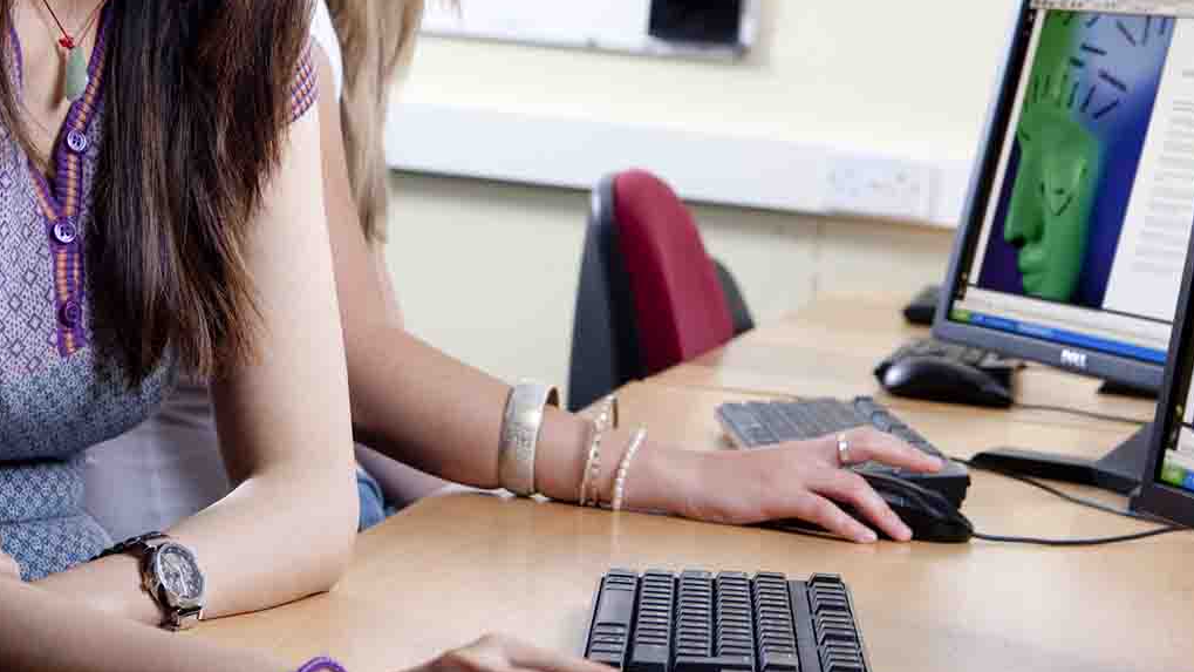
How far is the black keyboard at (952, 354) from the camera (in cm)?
241.4
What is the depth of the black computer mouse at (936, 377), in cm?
224.2
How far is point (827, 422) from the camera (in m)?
1.879
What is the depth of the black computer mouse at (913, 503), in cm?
150.5
